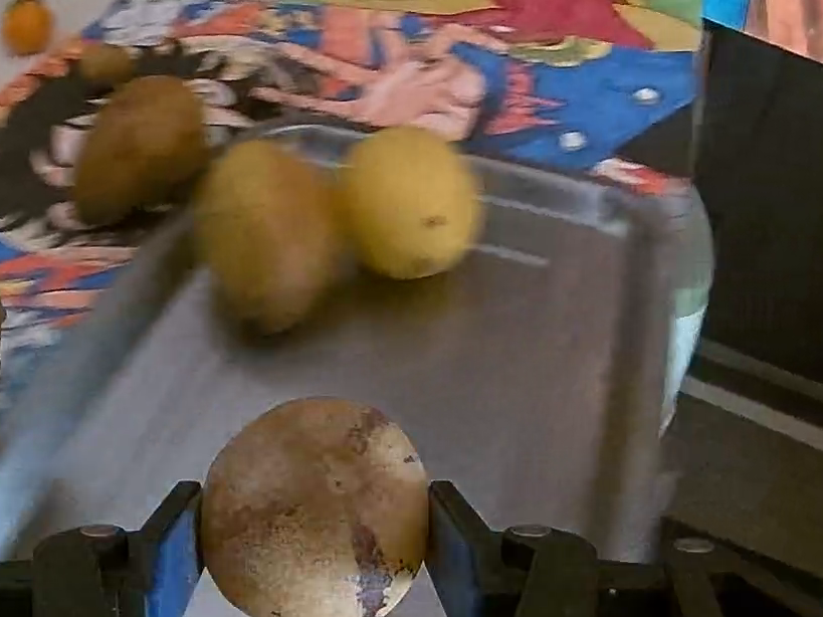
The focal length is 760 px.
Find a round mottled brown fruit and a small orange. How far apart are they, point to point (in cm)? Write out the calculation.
Round mottled brown fruit: pixel (315, 503), depth ~ 12.1 cm
Small orange: pixel (30, 22), depth ~ 41.9 cm
Difference in the image plane ~ 27.7 cm
Depth difference = 41.9 - 12.1 = 29.8 cm
Total distance = sqrt(difference in the image plane**2 + depth difference**2) = sqrt(27.7**2 + 29.8**2) = 40.7 cm
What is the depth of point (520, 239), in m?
0.308
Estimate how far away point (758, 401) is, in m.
0.989
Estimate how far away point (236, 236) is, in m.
0.257
